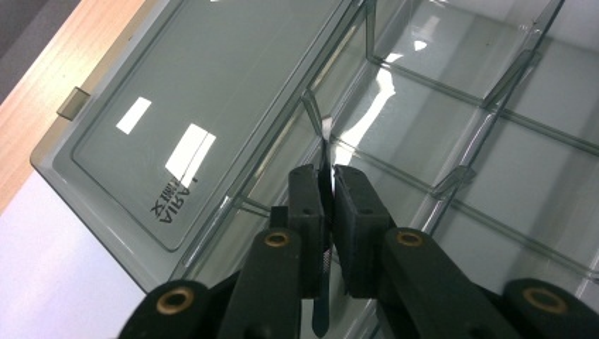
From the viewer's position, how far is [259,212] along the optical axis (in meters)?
0.147

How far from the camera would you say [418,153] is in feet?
0.473

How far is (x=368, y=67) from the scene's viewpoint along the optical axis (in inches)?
6.27

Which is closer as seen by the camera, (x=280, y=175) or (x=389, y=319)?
(x=389, y=319)

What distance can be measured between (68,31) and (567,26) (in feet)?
1.094

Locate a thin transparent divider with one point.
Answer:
(311, 109)

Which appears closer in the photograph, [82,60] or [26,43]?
[82,60]

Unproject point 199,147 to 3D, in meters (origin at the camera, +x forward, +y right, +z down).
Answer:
(0.166, -0.054, -0.012)

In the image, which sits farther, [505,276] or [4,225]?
[4,225]

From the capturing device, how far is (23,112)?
0.771 feet

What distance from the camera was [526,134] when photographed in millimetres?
136

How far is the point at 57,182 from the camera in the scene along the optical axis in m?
0.178

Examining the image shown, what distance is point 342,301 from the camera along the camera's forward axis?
0.437 ft

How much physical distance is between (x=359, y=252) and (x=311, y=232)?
0.013 m

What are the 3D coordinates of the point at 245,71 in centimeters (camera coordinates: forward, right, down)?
(17.4, -3.1, -5.6)

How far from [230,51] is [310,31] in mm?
48

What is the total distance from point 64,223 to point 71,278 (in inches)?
1.27

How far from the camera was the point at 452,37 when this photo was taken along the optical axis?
15.5 cm
